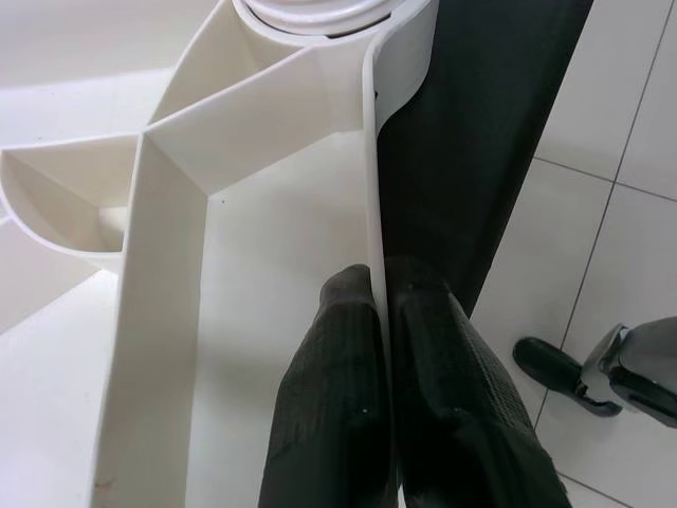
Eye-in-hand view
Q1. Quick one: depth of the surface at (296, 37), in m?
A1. 0.130 metres

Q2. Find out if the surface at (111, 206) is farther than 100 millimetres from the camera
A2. Yep

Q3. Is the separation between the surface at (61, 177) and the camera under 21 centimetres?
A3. Yep

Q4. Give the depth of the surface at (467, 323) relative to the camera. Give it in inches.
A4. 2.7 inches

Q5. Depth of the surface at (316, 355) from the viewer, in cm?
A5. 6.6 centimetres

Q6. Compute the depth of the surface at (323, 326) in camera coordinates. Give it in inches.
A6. 2.8 inches

